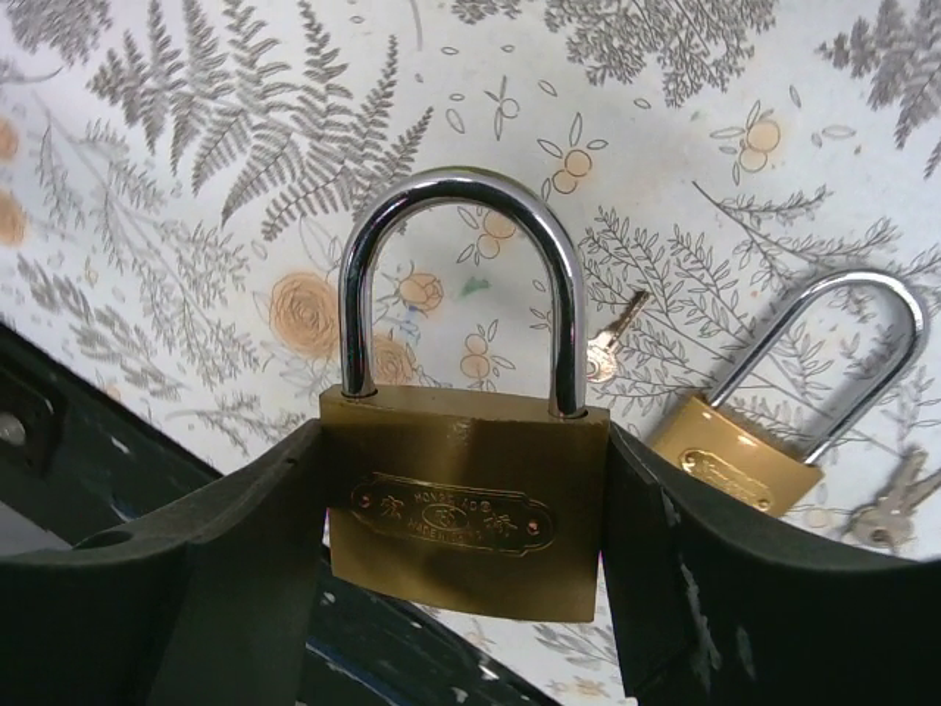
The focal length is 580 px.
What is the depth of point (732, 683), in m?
0.069
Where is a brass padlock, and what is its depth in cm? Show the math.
Location: (700, 440)
Opposite edges: (757, 344), (845, 431)
Size in pixels = √((845 − 757)² + (431 − 344)²) = 124 px
Physical size ≈ 4.7 cm
Depth = focal length × physical size / size in pixels = 580 × 4.7 / 124 = 22.0 cm
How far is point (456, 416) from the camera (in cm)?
12.3
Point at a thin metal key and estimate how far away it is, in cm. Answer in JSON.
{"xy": [603, 346], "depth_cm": 22.9}
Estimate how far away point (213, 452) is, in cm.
30.7
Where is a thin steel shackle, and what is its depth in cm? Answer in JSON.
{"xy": [449, 184], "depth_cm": 11.7}
